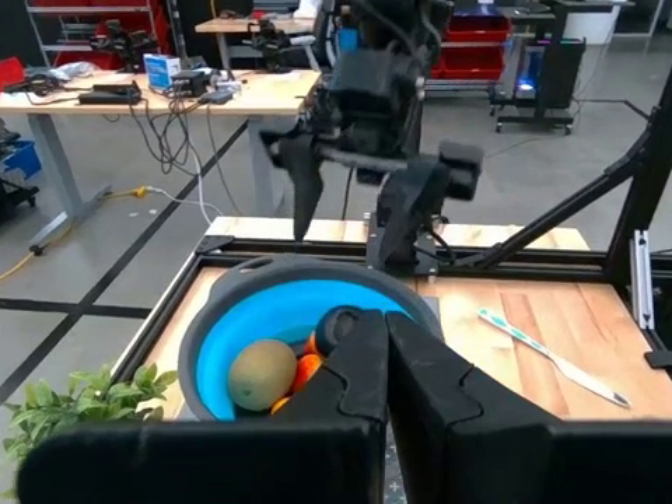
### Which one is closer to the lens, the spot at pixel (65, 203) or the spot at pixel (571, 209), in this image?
The spot at pixel (571, 209)

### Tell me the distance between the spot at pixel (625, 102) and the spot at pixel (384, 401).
5.45m

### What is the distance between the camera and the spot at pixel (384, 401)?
0.07m

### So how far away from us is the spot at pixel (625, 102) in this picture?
4.44m

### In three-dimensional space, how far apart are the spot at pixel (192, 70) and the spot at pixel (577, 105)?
3.56m

